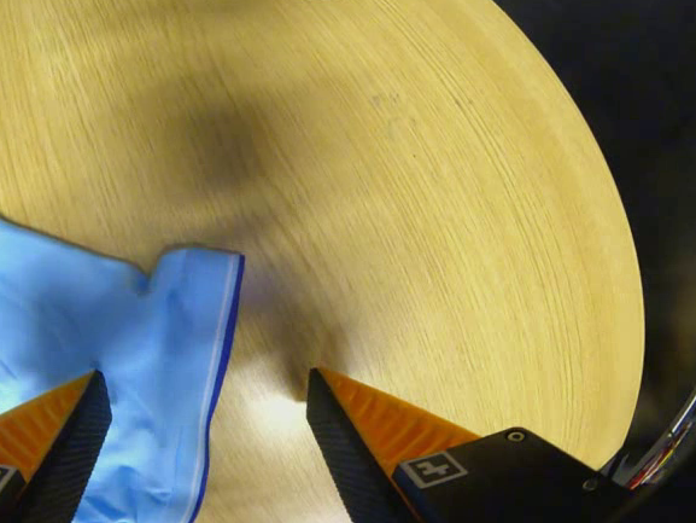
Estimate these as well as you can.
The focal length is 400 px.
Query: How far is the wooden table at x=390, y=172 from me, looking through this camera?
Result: About 17.4 cm.
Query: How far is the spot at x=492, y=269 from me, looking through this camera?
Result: About 19.0 cm.
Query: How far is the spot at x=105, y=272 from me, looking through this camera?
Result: About 12.8 cm.
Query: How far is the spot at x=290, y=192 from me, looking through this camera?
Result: About 15.7 cm.
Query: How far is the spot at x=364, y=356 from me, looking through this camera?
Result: About 16.4 cm.
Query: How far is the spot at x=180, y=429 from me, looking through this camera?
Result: About 13.4 cm.
